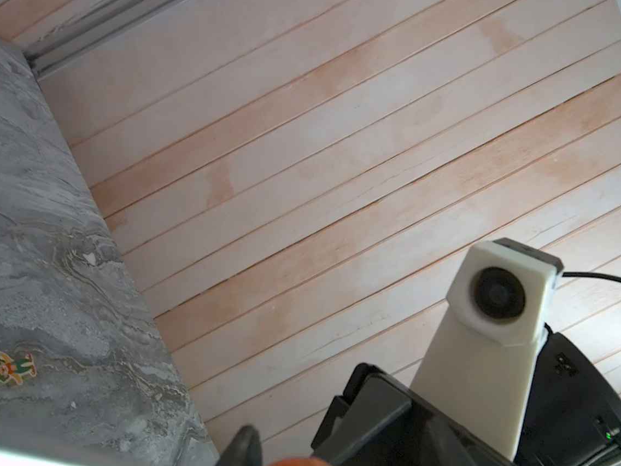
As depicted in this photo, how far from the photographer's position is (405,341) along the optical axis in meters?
0.667

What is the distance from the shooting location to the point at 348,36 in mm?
631

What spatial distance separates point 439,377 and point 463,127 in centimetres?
56.7

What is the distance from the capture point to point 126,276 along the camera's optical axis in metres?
0.596

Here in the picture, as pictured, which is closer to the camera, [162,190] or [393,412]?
[393,412]

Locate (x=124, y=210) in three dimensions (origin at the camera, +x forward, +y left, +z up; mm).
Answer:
(677, 322, 38)

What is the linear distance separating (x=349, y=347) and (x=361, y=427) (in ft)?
1.837

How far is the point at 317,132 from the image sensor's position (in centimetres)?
65.0

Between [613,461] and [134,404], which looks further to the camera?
[613,461]

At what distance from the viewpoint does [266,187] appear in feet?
2.175

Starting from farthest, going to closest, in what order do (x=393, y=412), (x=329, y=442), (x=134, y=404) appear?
(x=134, y=404), (x=393, y=412), (x=329, y=442)

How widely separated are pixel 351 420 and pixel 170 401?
1.670ft

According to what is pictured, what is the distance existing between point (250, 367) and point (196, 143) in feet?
1.269

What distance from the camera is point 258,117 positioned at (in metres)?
0.654

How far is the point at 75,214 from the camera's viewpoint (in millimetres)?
549

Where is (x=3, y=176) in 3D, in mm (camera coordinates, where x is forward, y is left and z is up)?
(462, 356, 62)

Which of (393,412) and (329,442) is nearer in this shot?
(329,442)

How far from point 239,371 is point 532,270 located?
0.632m

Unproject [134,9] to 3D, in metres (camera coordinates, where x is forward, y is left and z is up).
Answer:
(0.627, 0.285, 0.342)

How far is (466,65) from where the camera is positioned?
2.040 ft

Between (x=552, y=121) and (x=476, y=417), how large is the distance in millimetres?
645

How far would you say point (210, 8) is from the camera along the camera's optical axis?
640 mm

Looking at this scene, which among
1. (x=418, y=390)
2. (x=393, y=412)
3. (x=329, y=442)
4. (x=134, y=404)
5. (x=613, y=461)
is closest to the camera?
(x=329, y=442)
